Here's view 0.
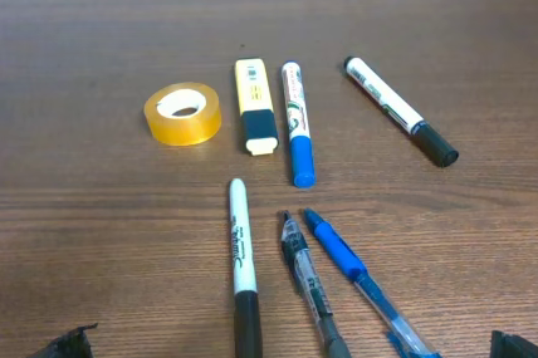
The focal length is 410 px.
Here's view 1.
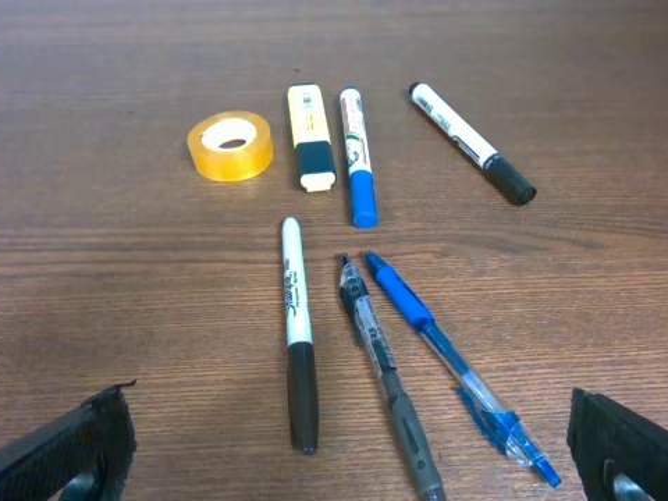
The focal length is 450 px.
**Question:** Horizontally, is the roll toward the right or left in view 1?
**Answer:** left

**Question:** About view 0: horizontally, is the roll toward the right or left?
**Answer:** left

